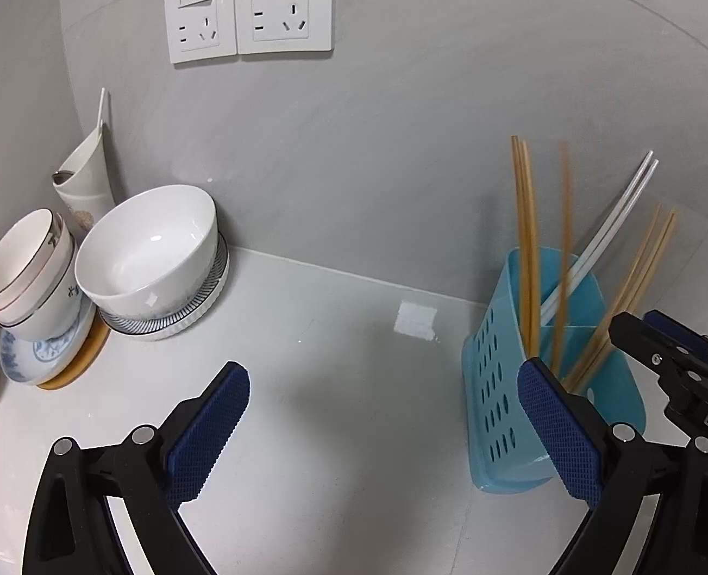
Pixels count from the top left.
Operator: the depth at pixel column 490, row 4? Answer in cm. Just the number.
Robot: 14.6
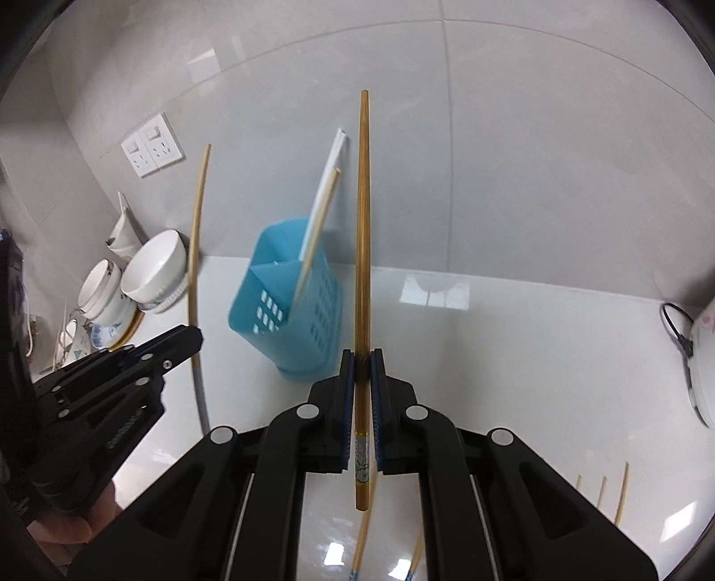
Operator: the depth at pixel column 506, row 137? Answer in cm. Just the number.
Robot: 21.1
